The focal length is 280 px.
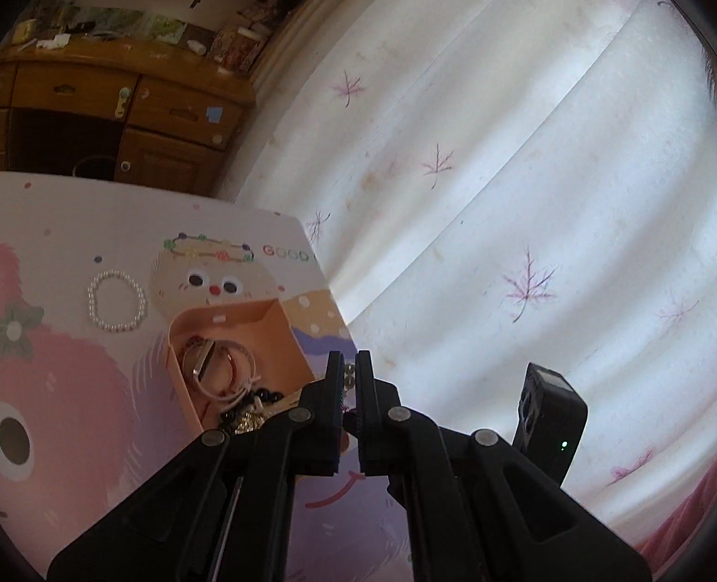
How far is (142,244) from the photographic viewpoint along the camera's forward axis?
0.272m

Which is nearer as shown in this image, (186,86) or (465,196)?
(465,196)

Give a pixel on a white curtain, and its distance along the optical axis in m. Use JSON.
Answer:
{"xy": [496, 175], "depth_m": 0.245}

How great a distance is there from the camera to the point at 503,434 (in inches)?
9.70

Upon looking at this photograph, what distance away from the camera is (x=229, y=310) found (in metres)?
0.269

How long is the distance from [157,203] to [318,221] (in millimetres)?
275

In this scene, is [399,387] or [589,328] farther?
[399,387]

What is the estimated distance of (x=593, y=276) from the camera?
18.9cm

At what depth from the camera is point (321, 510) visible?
0.225 m

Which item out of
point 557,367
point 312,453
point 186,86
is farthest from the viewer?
point 186,86

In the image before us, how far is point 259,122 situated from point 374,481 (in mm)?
753

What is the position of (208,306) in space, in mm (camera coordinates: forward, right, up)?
(243, -143, -16)

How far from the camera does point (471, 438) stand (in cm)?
6.7

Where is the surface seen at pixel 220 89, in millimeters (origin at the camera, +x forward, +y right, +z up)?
(557, -372, 544)

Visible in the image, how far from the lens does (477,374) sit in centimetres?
27.5

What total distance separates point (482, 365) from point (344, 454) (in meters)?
0.183

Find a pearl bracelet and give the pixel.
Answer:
[115,300]

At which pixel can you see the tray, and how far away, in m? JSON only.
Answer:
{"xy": [229, 314], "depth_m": 0.274}

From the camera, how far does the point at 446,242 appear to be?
0.941ft

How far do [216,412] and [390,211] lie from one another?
13.05 inches
